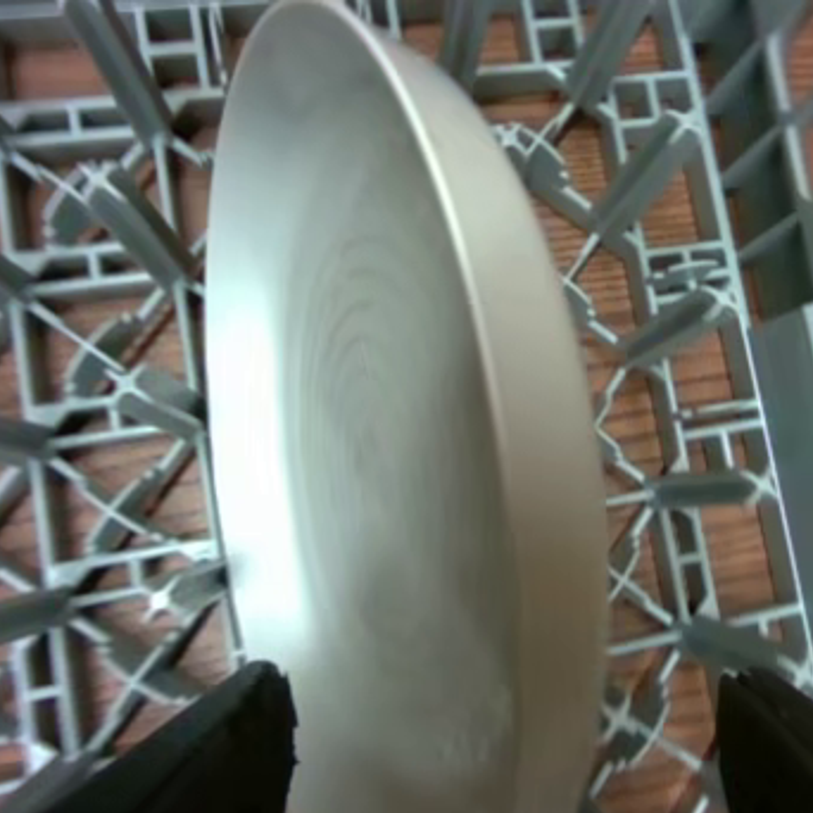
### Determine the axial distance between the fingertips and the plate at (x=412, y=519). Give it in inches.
3

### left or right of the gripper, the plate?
left

